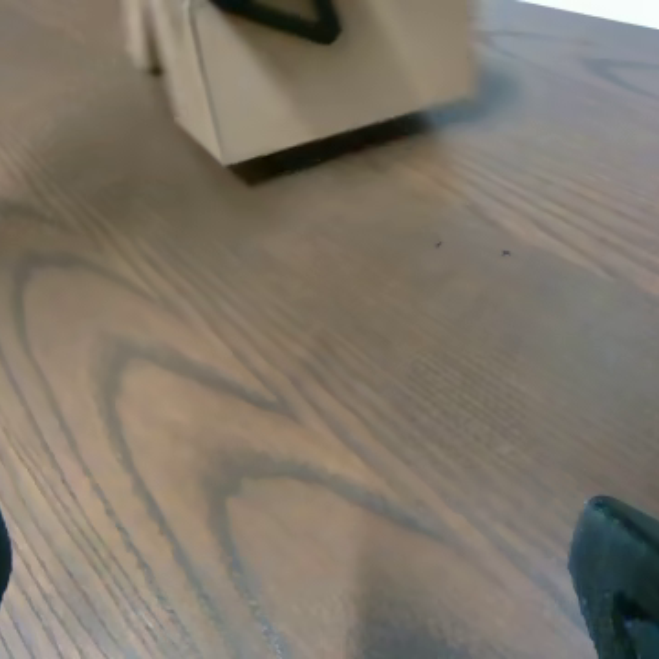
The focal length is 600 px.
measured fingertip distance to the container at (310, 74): 32 centimeters
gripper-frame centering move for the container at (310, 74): right: 1 centimeter; up: 6 centimeters
